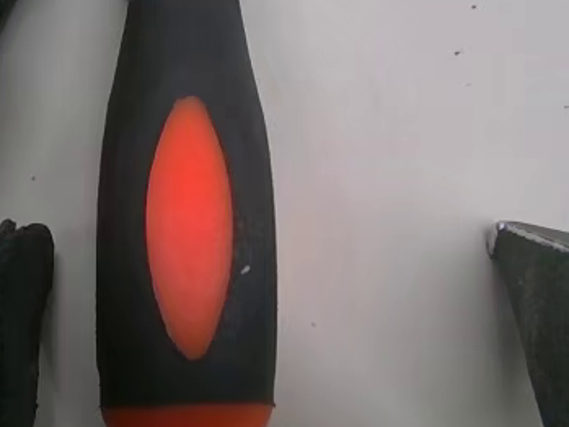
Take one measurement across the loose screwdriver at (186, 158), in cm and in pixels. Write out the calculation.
Physical size ≈ 2.3 cm
Edges: (101, 158), (268, 158)
Size in pixels = 268 - 101 = 167 px
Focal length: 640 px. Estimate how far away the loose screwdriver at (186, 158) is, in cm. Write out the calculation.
Depth = focal length · physical size / size in pixels = 640 · 2.3 / 167 = 8.8 cm
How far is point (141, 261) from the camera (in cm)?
8.3
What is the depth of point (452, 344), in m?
0.098
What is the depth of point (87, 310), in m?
0.099
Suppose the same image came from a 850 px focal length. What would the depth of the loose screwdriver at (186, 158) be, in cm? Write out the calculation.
Depth = focal length · physical size / size in pixels = 850 · 2.3 / 167 = 11.7 cm
